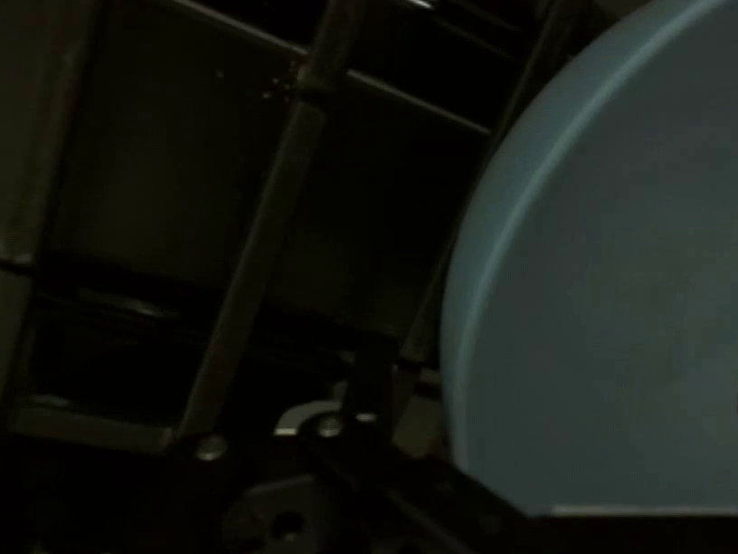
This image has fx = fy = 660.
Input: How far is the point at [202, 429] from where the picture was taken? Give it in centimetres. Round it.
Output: 19 cm
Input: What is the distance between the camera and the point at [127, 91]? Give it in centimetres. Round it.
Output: 19 cm
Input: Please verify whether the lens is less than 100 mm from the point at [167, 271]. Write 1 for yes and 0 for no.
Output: 0
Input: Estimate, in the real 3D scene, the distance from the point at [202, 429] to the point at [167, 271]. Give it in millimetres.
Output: 48 mm
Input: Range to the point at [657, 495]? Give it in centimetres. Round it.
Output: 21 cm
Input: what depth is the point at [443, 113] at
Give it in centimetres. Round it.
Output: 20 cm
